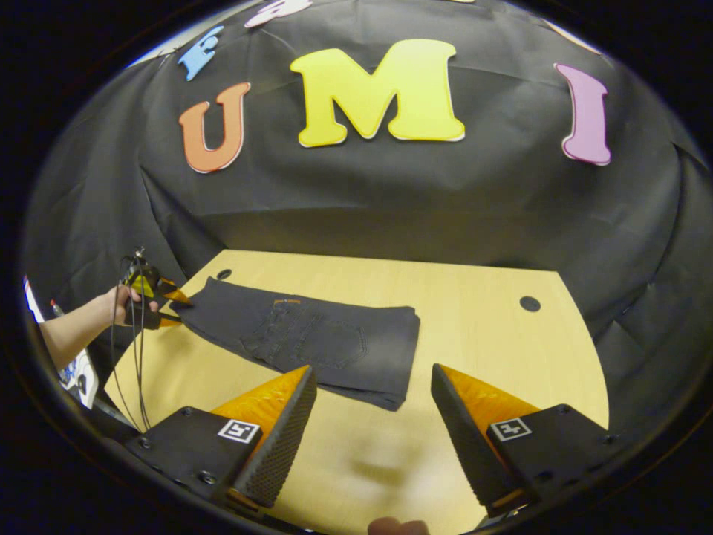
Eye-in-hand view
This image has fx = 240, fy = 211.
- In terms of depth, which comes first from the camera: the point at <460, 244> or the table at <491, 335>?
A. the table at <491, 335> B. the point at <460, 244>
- A
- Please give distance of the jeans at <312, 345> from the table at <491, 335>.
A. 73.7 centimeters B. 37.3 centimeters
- B
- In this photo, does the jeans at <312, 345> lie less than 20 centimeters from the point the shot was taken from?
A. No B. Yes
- A
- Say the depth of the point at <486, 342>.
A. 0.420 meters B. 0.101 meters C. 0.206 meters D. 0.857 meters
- A
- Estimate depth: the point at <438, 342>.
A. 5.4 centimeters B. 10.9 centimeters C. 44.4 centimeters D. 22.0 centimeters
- C
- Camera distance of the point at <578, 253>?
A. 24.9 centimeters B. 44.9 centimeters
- B
